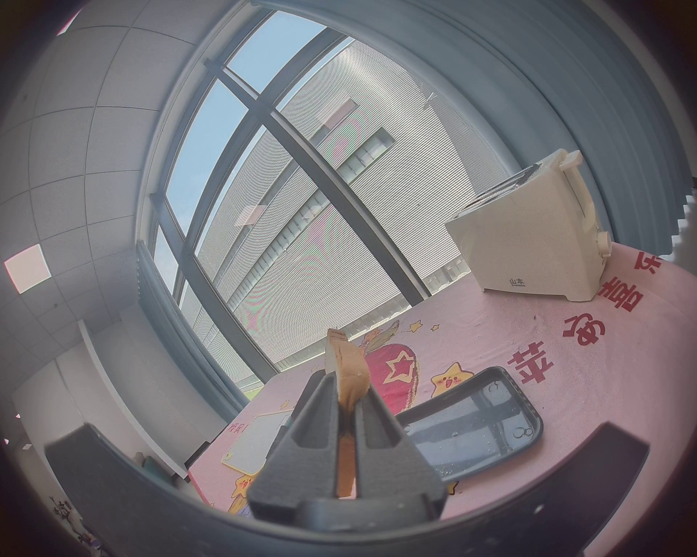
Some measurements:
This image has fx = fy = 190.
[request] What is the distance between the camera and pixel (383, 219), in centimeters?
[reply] 73.9
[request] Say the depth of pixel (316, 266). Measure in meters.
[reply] 0.905
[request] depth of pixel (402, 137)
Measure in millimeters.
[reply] 601
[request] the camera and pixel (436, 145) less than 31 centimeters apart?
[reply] no
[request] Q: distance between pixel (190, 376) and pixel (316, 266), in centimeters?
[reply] 195.3
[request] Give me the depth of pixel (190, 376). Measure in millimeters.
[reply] 1490
